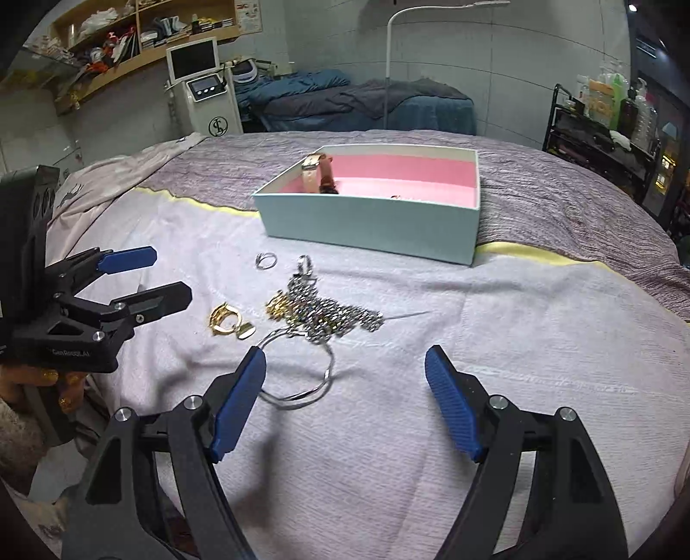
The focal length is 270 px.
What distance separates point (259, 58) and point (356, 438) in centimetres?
320.4

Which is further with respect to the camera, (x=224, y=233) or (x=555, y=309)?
(x=224, y=233)

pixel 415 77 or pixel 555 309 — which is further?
pixel 415 77

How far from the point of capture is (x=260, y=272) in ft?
0.73

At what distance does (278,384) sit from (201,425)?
76 mm

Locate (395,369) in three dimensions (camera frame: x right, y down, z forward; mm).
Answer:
(28, 49, 134)

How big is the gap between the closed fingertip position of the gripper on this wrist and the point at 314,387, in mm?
29

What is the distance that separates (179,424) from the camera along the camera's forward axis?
60 millimetres

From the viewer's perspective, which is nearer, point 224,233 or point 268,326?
point 268,326

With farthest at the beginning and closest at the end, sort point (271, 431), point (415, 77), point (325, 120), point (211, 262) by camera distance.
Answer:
point (415, 77)
point (325, 120)
point (211, 262)
point (271, 431)

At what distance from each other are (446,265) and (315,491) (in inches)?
6.81

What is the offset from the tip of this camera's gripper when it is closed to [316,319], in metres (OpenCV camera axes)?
(-0.019, -0.009, 0.042)

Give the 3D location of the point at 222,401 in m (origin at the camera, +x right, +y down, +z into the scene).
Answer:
(-0.040, 0.041, 0.075)

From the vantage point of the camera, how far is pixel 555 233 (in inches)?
8.05

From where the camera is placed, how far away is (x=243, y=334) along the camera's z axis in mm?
172

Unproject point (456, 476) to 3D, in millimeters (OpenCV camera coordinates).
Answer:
(51, 90, 87)

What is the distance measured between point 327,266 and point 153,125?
2.24 meters

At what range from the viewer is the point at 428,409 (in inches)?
4.52

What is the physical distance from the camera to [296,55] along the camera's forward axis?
2071mm

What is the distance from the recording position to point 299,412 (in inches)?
4.93

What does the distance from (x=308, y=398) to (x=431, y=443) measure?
0.07 meters

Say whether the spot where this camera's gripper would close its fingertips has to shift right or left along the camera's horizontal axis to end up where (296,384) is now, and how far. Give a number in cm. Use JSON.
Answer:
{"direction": "left", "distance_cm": 2.8}

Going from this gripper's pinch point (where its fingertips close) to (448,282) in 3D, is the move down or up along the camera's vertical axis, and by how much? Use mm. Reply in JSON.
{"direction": "up", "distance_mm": 34}

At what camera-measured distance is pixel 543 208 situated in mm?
239

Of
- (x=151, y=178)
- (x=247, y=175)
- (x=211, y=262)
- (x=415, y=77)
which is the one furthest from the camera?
(x=415, y=77)

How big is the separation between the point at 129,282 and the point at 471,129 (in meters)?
1.41

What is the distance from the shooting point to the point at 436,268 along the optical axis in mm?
186
